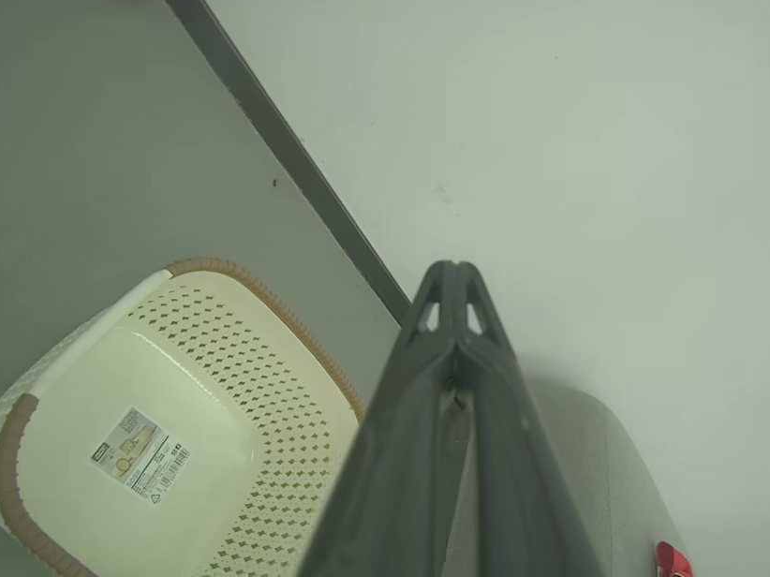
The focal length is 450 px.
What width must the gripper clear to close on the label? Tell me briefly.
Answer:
Width-wise, the label comes in at 79 mm.
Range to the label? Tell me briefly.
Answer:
The label sits 422 mm from the camera.
